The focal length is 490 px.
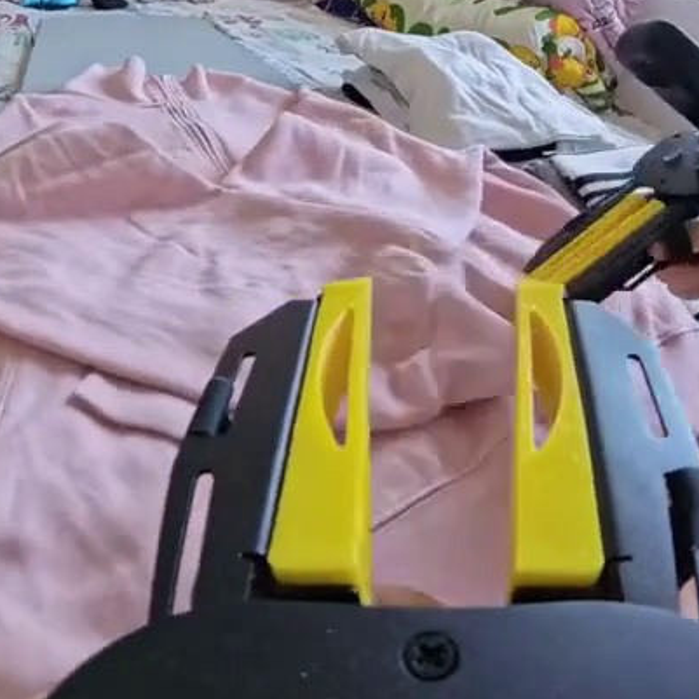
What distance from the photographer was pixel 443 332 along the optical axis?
283 mm

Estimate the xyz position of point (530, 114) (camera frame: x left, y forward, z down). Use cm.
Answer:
(-28.4, 68.4, -37.4)

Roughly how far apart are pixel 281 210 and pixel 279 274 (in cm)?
7.2

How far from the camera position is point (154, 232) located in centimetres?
32.8

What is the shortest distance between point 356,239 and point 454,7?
150.0cm

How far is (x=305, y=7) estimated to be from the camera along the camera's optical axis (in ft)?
5.829

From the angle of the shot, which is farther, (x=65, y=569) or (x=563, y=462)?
(x=65, y=569)

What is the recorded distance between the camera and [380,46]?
2.414 feet

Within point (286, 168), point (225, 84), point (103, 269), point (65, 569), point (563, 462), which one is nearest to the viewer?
point (563, 462)

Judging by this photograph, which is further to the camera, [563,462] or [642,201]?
[642,201]

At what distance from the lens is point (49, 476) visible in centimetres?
18.9

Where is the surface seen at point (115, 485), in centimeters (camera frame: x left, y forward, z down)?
(9.8, 19.4, 5.8)

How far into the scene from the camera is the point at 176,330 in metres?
0.265

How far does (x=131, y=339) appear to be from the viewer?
0.830 ft

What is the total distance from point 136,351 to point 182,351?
2.4cm

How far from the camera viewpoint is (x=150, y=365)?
242mm

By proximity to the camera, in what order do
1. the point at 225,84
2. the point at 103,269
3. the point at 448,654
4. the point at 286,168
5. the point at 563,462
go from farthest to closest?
the point at 225,84, the point at 286,168, the point at 103,269, the point at 563,462, the point at 448,654

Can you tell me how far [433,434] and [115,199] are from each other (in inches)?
11.60

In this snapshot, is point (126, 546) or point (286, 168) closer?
point (126, 546)

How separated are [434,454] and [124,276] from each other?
20.9cm

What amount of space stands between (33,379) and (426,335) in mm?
212

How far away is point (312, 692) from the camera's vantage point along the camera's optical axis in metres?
0.050

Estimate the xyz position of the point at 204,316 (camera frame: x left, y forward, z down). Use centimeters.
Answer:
(8.3, 27.7, -1.7)
